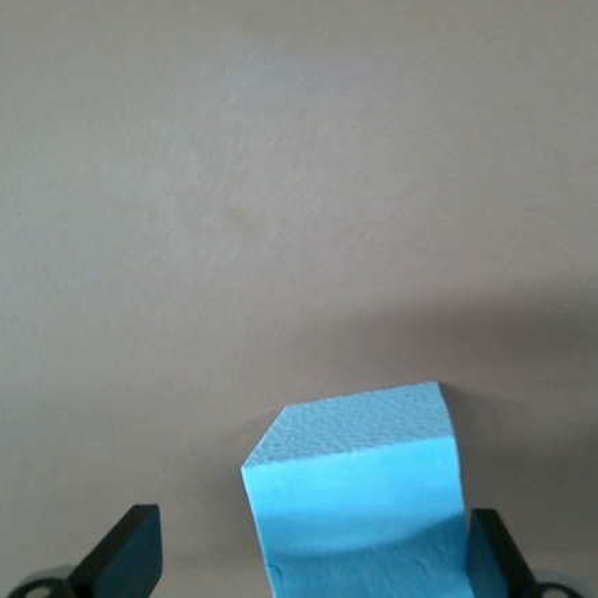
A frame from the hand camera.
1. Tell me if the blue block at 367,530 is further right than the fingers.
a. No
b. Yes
b. Yes
